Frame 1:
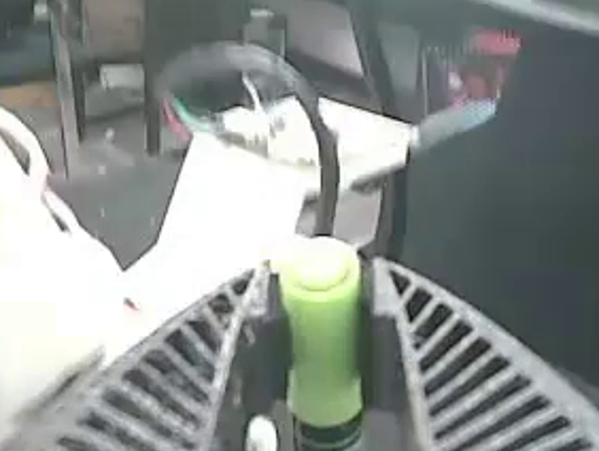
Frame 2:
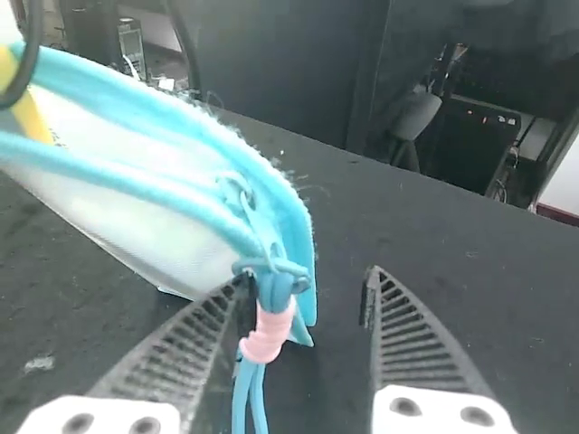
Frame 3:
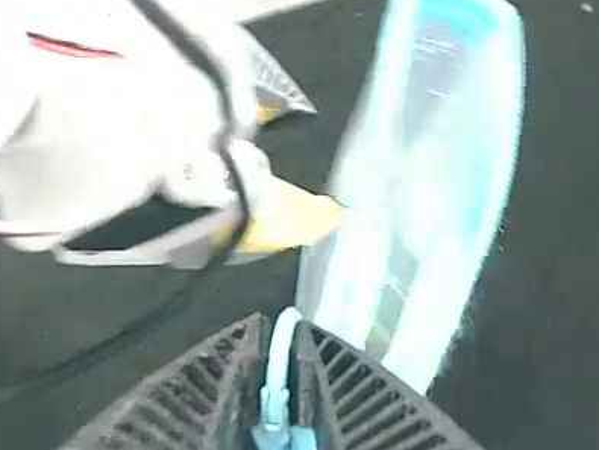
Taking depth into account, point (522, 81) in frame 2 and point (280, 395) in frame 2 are 126 cm apart.
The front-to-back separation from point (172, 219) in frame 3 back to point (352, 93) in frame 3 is 23 cm.
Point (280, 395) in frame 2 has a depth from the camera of 24 cm.
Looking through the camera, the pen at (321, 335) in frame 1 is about 13 cm away.
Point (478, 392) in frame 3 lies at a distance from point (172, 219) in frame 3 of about 24 cm.
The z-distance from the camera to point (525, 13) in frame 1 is 67 cm.
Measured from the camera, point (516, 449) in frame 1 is 9 cm away.
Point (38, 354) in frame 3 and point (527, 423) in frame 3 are 25 cm apart.
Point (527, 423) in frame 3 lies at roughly 36 cm from the camera.
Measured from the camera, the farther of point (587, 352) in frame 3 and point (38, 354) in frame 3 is point (587, 352) in frame 3.
